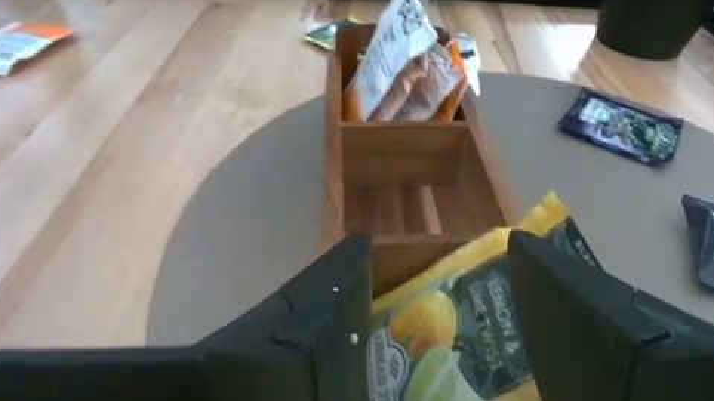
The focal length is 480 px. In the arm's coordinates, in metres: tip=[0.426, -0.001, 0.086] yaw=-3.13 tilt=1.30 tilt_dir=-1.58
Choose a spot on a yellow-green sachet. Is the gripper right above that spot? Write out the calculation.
Yellow-green sachet: pixel (465, 329)
Where the gripper would land: (418, 393)
Offset right in the picture ≈ 0.014 m
Offset up in the picture ≈ 0.016 m
Picture right, in the arm's axes = (cos(yaw), sin(yaw)) = (cos(-3.13), sin(-3.13)) = (-1.000, -0.012)
Picture up, in the arm's axes = (-sin(yaw), cos(yaw)) = (0.012, -1.000)
Move = offset right × picture right + offset up × picture up = 0.014 × (-1.000, -0.012) + 0.016 × (0.012, -1.000) = (-0.014, -0.016) m
Target = tip + move = (0.426, -0.001) + (-0.014, -0.016) = (0.412, -0.017) m
Distance to move = √((-0.014)² + (-0.016)²) = 0.021 m
Lined up (within 0.02 m)? 0.021 ≥ 0.02, so no
